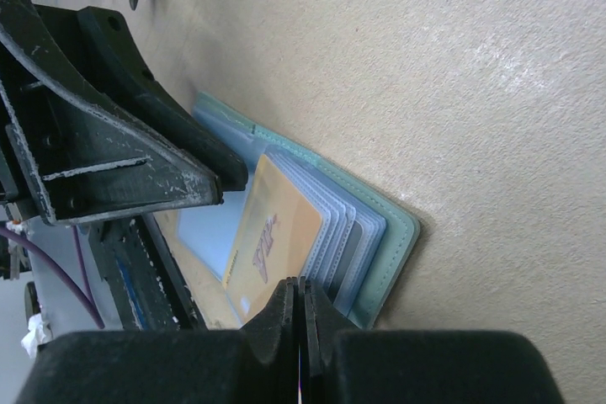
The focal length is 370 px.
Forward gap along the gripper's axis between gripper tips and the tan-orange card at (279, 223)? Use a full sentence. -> For the fingertips to be even with the tan-orange card at (279, 223), the arm must advance 3.3 cm.
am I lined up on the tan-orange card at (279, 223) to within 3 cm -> Yes
